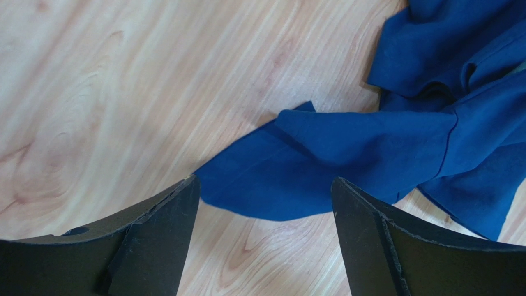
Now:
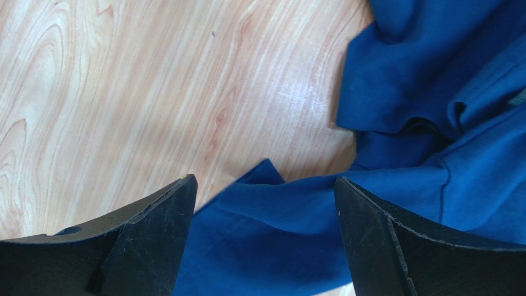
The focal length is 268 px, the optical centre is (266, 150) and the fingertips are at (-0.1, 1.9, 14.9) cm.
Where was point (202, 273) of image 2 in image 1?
[246, 183]
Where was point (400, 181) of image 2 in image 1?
[419, 120]
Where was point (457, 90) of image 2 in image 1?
[472, 55]
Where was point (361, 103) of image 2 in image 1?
[391, 67]
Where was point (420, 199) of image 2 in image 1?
[431, 140]
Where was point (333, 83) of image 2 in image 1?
[369, 51]
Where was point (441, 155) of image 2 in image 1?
[452, 106]
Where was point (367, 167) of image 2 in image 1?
[393, 110]
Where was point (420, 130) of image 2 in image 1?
[434, 95]
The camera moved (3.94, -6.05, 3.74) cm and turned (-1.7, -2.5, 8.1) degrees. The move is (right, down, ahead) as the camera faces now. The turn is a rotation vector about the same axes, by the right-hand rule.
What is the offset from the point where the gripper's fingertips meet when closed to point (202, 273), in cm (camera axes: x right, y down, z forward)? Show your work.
Same point in image 1: (246, 183)
Lens distortion: small
With the camera's turn undone = (246, 183) rotated by (1.7, 2.5, -8.1) degrees = (262, 177)
Parallax in y = 177 - 273 = -96 px
Pixels from centre = 177 - 150 = 27 px
Depth = (focal length * move down - pixels from centre * move ahead) / parallax = (268 * (-6.05) - 27 * 3.74) / (-96) = (-1621.4 - 100.98) / (-96) = -1722.38 / (-96) = 17.9 cm
Right of the camera = (x - centre x) * depth / focal length = (202 - 266) * 17.9 / 268 = -4.3 cm
Down from the camera = (y - centre y) * depth / focal length = (273 - 150) * 17.9 / 268 = 8.2 cm
From the fingertips = (right, down, depth) - fingertips = (-4.3, 8.2, 17.9) - (-0.1, 1.9, 14.9) = (-4.2, 6.3, 3.0) cm
Between the fingers? no
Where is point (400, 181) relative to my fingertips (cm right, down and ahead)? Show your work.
Same point in image 1: (419, 120)
Lens distortion: small
With the camera's turn undone = (419, 120) rotated by (1.7, 2.5, -8.1) degrees = (429, 88)
Parallax in y = 88 - 181 = -93 px
Pixels from centre = 88 - 150 = -62 px
Depth = (focal length * move down - pixels from centre * move ahead) / parallax = (268 * (-6.05) - (-62) * 3.74) / (-93) = (-1621.4 - (-231.88)) / (-93) = -1389.52 / (-93) = 14.9 cm
Right of the camera = (x - centre x) * depth / focal length = (400 - 266) * 14.9 / 268 = 7.5 cm
Down from the camera = (y - centre y) * depth / focal length = (181 - 150) * 14.9 / 268 = 1.7 cm
From the fingertips = (right, down, depth) - fingertips = (7.5, 1.7, 14.9) - (-0.1, 1.9, 14.9) = (7.6, -0.2, 0.0) cm
Between the fingers? no
